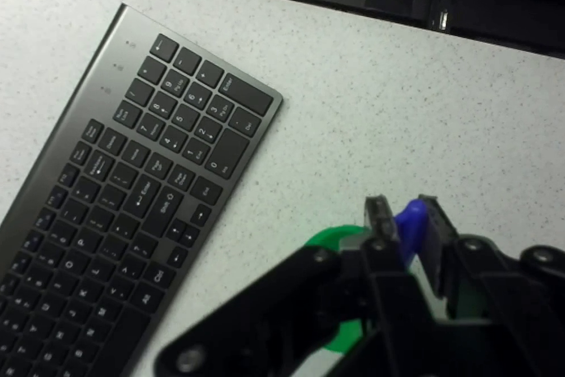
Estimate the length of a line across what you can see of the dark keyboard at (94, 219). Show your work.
True span ~ 13.7 cm
Edges: (25, 181), (187, 270)
Span in pixels = sqrt((187 - 25)**2 + (270 - 181)**2) = 185 px
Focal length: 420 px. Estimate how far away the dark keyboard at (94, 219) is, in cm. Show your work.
Depth = focal length * true span / span in pixels = 420 * 13.7 / 185 = 31.1 cm
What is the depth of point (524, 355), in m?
0.077
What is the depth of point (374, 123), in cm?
33.0
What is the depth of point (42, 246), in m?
0.315
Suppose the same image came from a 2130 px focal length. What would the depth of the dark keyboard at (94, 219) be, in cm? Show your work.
Depth = focal length * true span / span in pixels = 2130 * 13.7 / 185 = 157.7 cm
